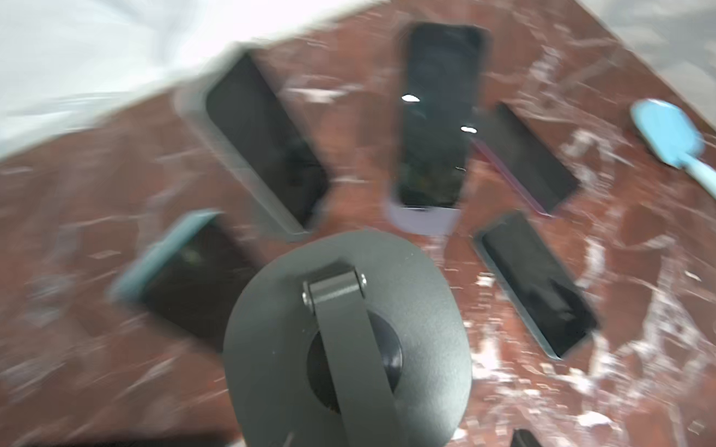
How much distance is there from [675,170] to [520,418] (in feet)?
1.192

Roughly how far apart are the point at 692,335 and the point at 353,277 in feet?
1.419

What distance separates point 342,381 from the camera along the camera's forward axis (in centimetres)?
10.6

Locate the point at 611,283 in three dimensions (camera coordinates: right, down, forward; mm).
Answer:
(280, 62, 368)

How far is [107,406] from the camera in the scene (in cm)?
34.2

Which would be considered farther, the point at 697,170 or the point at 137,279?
the point at 697,170

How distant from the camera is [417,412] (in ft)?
0.393

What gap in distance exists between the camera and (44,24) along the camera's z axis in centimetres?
42.1

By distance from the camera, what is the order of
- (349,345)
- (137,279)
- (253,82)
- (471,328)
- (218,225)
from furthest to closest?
(471,328), (253,82), (218,225), (137,279), (349,345)

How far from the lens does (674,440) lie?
304mm

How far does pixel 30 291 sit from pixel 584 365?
54.1 centimetres

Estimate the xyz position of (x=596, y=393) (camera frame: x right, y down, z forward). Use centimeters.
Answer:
(23.5, 15.6, 32.5)

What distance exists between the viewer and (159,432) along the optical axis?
33.2 cm

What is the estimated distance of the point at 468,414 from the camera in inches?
12.72

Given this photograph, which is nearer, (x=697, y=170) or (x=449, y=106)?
(x=449, y=106)

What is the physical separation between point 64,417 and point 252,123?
0.287 metres

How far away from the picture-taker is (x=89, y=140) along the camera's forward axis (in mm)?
457

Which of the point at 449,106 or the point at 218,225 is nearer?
the point at 218,225

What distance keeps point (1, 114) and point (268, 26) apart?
31.1 centimetres

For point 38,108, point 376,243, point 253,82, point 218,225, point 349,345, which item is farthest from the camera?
point 38,108

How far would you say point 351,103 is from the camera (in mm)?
474

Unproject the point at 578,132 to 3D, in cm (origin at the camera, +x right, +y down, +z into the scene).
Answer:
(28.9, -11.2, 45.1)

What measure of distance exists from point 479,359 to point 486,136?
24.9 cm
